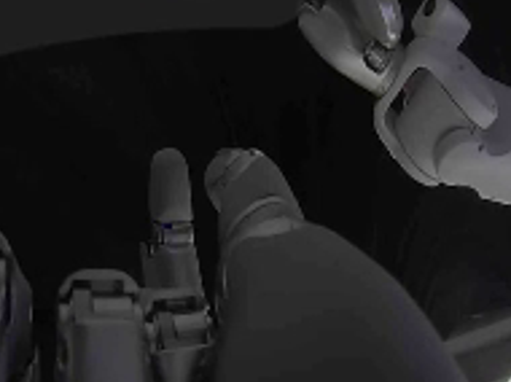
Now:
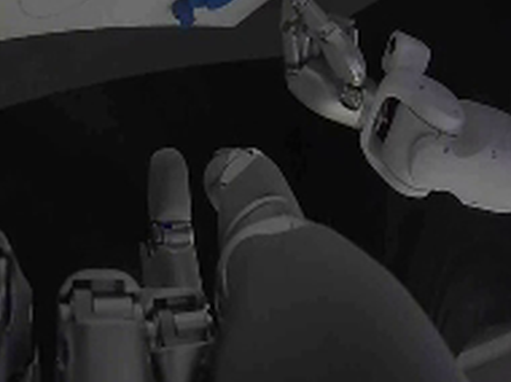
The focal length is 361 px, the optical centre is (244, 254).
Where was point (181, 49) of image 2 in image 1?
[169, 8]
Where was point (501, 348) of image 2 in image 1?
[486, 337]
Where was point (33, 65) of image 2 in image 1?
[14, 13]
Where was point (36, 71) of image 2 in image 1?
[17, 19]
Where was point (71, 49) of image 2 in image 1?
out of view
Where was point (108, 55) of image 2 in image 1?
[93, 7]
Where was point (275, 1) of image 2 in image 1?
out of view
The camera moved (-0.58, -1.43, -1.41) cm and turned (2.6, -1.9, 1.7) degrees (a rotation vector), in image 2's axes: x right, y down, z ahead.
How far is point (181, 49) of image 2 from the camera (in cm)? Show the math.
Same point in image 1: (169, 8)
Lens distortion: too large to triangulate
Estimated depth ≈ 46.9 cm
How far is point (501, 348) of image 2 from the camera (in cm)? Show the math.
Same point in image 1: (486, 337)
Lens distortion: too large to triangulate
Estimated depth ≈ 243.9 cm
